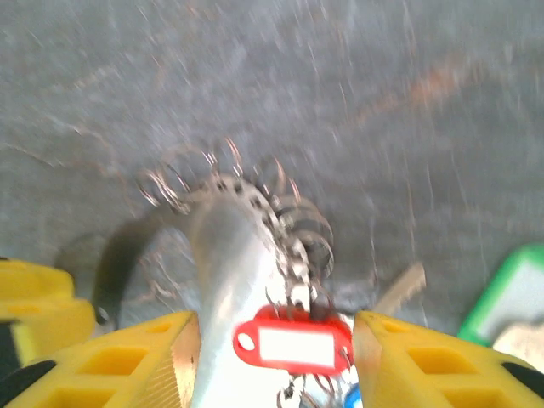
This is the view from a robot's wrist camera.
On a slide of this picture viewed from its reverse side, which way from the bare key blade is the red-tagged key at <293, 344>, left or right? right
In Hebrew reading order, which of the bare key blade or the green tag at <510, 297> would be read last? the bare key blade
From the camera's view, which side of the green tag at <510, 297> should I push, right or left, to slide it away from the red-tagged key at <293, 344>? left
